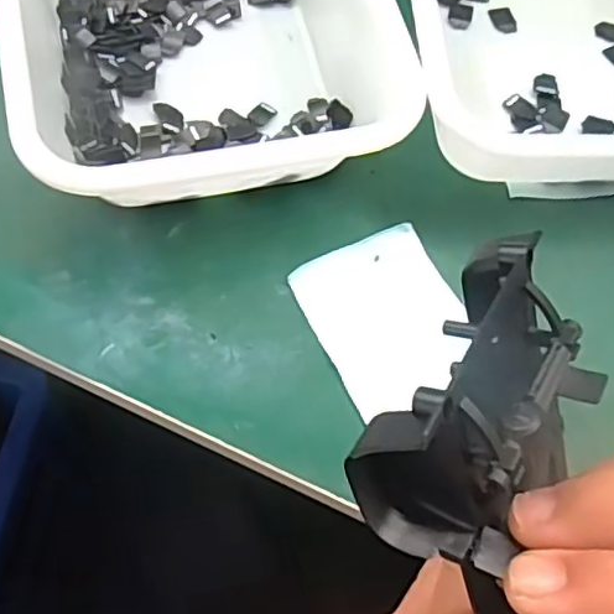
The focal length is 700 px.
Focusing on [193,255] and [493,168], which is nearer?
[193,255]

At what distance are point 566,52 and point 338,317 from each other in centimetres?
22.1

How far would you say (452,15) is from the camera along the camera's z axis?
419 millimetres

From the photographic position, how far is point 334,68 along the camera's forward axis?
374 millimetres

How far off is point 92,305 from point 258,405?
3.58 inches

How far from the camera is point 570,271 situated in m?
0.37

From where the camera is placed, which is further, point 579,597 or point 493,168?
point 493,168

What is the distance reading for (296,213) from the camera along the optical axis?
0.35 meters

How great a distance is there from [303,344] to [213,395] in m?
0.05

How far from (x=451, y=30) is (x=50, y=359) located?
291 mm

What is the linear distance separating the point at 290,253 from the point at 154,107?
111 millimetres

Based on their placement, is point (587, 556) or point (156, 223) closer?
point (587, 556)

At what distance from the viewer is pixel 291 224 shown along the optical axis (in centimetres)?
35.0

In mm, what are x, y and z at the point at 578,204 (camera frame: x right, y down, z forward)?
(142, -55, 382)

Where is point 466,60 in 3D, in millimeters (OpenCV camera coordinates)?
(90, -143, 406)

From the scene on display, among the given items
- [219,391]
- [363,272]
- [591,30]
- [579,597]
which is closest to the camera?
[579,597]

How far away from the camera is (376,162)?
0.37 meters

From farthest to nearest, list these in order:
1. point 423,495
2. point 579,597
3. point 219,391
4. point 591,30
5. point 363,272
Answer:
point 591,30, point 363,272, point 219,391, point 423,495, point 579,597

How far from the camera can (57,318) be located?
0.32 meters

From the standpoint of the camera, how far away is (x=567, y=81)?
1.336 ft

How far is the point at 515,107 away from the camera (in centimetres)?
39.7

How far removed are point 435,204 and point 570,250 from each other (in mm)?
72

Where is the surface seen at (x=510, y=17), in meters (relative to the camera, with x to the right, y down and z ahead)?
(0.121, -0.173, 0.423)
